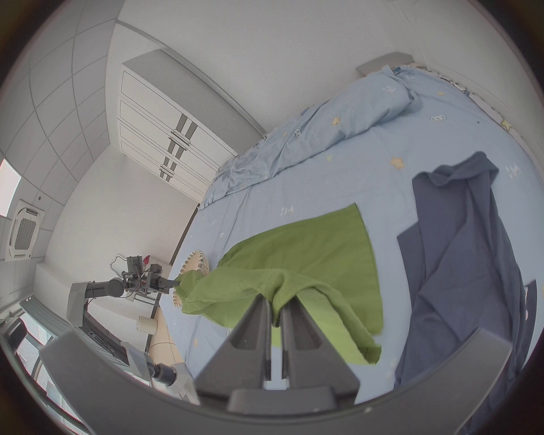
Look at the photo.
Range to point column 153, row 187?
It's about 217.7 cm away.
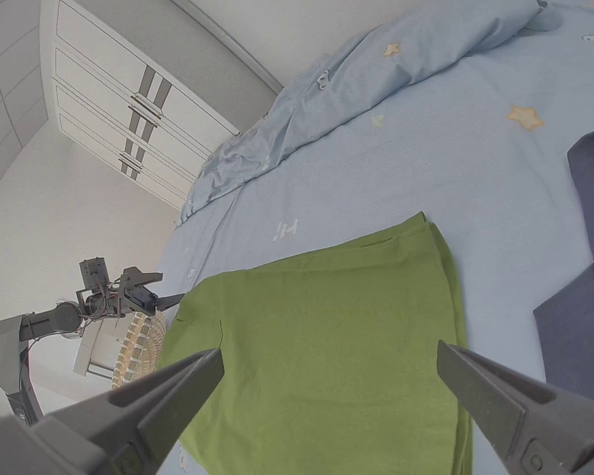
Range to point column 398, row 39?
It's about 30.3 cm away.
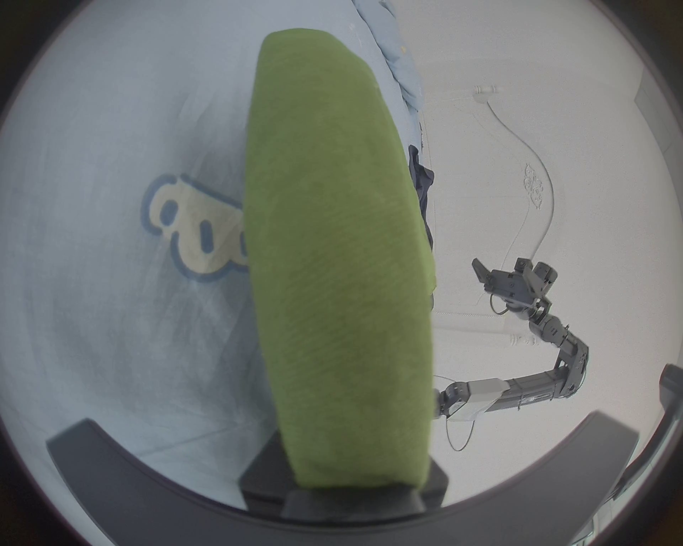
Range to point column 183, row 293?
It's about 5.6 cm away.
